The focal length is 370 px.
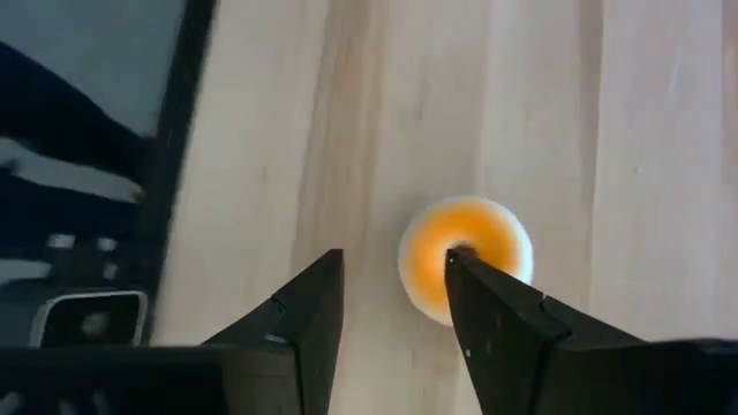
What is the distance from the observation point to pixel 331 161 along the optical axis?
0.16 m

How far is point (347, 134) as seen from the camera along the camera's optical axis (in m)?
0.16

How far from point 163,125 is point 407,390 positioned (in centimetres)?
16.2

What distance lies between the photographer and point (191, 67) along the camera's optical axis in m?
0.18

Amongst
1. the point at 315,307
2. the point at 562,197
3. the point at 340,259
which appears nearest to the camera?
the point at 315,307

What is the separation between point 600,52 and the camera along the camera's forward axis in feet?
0.48

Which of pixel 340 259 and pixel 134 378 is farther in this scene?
pixel 340 259

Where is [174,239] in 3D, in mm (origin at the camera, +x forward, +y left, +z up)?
(173, 89, -15)

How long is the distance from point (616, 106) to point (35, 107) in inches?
10.23

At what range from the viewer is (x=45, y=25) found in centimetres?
18.7

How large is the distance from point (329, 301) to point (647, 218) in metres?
0.13

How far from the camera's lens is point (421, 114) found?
0.520ft

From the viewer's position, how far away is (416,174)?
156 mm

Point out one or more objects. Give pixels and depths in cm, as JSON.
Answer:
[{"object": "small orange-topped toy donut", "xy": [490, 233], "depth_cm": 12.6}]

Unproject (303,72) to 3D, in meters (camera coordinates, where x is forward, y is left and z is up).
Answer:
(0.172, 0.029, 0.062)

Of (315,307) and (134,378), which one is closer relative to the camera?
(134,378)

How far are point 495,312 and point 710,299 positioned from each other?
0.10 m

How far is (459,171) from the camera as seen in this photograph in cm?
15.2
